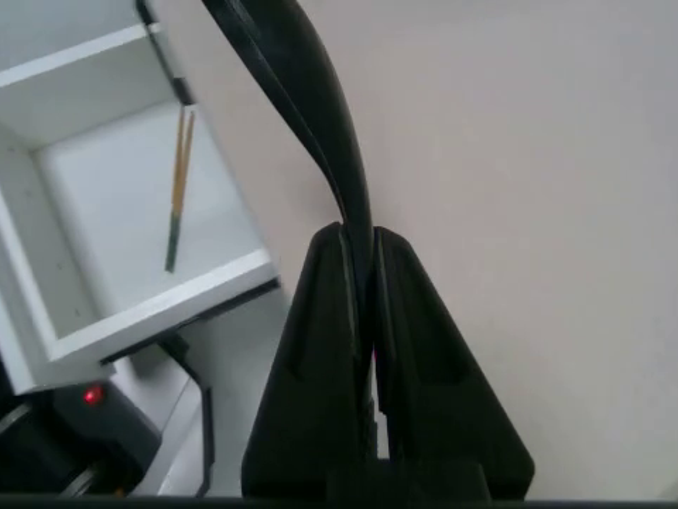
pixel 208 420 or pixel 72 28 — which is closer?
pixel 208 420

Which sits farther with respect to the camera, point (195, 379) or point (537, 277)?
point (195, 379)

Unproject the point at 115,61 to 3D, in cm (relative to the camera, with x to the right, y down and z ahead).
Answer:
(-26.8, -23.1, 53.9)

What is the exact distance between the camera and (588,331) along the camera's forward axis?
0.246 m

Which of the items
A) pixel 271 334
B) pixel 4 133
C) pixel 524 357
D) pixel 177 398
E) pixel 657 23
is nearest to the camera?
pixel 524 357

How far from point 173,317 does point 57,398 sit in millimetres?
354

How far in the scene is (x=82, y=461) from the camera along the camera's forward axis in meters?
0.731

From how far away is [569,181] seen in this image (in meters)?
0.265

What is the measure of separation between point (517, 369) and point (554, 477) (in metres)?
0.053

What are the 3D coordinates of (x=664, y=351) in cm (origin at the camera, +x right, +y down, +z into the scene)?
(17.5, 5.2, 25.3)

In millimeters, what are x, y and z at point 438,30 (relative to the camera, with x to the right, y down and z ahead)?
(58, -131, 270)

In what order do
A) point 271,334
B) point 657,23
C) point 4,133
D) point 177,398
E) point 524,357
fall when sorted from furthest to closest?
point 271,334, point 177,398, point 4,133, point 657,23, point 524,357

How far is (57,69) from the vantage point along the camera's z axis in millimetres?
511

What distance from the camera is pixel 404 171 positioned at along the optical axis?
0.800ft

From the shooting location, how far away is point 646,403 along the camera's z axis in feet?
0.800

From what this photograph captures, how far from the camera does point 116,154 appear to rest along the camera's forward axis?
0.611 metres

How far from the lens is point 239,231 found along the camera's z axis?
605 millimetres

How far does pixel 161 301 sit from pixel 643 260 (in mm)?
418

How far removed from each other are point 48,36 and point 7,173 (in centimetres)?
66.3

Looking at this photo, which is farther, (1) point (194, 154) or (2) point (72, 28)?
(2) point (72, 28)

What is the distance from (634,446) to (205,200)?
0.525 m

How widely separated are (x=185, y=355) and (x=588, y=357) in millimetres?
782

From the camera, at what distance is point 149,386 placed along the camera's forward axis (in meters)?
0.720
